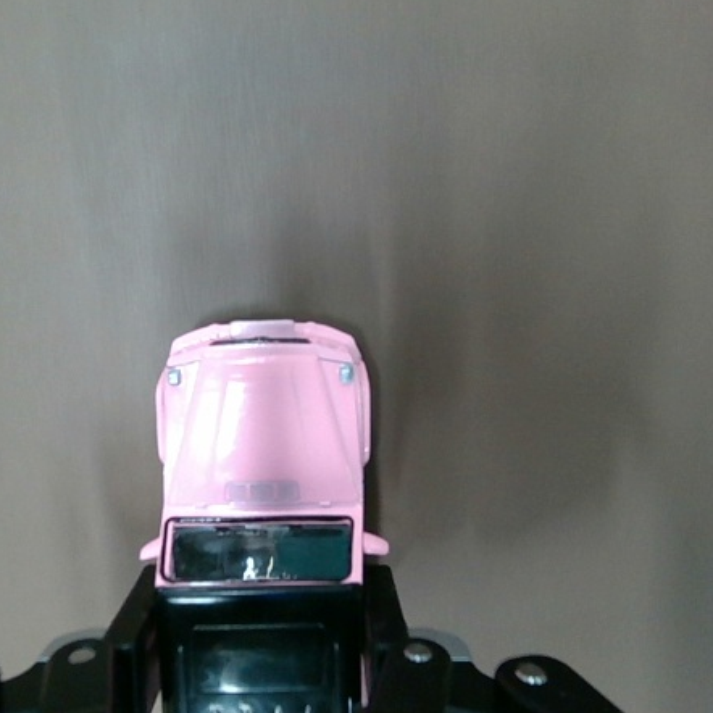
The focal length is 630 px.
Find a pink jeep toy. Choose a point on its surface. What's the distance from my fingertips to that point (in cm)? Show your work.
Where the fingertips would meet: at (265, 596), depth: about 16.4 cm
Pink jeep toy: at (262, 400), depth: about 13.7 cm
Forward = object depth - fingertip depth = 13.7 - 16.4 = -2.7 cm
Right of the fingertips: about 0.1 cm
Down from the fingertips: about -5.3 cm
Total distance = sqrt(forward^2 + right^2 + down^2) = sqrt((-2.7)^2 + 0.1^2 + (-5.3)^2) = 5.9 cm
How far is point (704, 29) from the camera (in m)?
0.142
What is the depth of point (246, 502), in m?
0.136
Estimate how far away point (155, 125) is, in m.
0.147
